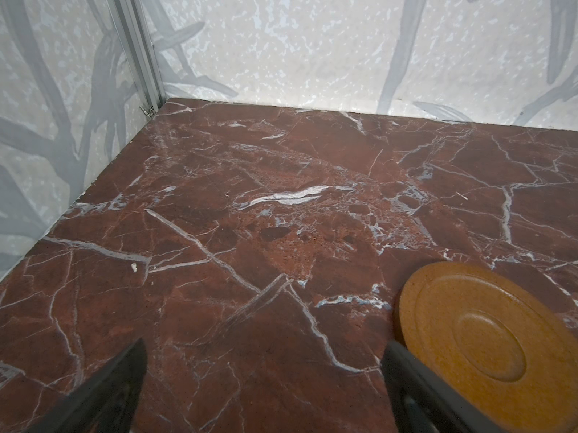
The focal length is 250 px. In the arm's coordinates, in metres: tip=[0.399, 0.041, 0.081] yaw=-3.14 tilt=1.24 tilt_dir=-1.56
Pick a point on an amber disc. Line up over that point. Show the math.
Amber disc: at (481, 333)
Spot straight below the gripper: (263, 399)
Error right in the picture ≈ 0.144 m
Error up in the picture ≈ 0.031 m
Picture right, in the arm's axes = (cos(yaw), sin(yaw)) = (cos(-3.14), sin(-3.14)) = (-1.000, -0.002)
Picture up, in the arm's axes = (-sin(yaw), cos(yaw)) = (0.002, -1.000)
Move = error right * picture right + error up * picture up = 0.144 * (-1.000, -0.002) + 0.031 * (0.002, -1.000) = (-0.144, -0.031) m
Goal = tip + move = (0.399, 0.041) + (-0.144, -0.031) = (0.255, 0.010) m
Length of the move = sqrt((-0.144)^2 + (-0.031)^2) = 0.147 m
Already lined up (within 0.02 m)? 0.147 >= 0.02, so no
